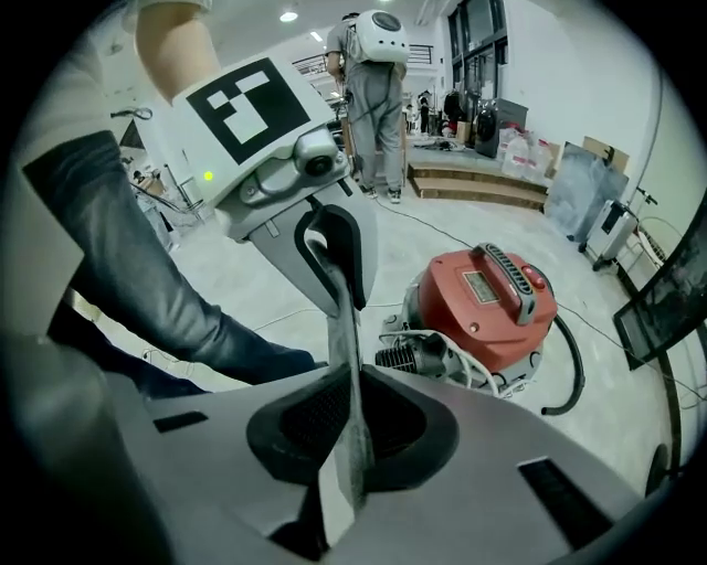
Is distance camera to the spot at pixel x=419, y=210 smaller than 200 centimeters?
Yes
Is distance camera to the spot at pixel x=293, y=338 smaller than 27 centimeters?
No
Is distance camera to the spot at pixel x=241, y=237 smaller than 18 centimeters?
Yes
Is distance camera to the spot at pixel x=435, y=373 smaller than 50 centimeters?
Yes
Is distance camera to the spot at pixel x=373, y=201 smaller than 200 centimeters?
Yes
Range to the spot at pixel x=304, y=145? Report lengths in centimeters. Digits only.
7.4
